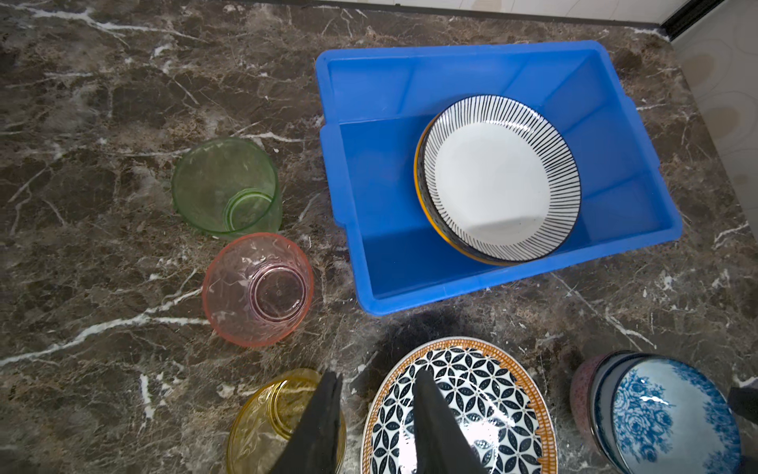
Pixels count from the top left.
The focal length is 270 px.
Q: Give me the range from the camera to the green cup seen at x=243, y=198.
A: Estimated at 31.2 cm.
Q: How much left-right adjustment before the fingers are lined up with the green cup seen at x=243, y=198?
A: I'd say 15.1 cm left.
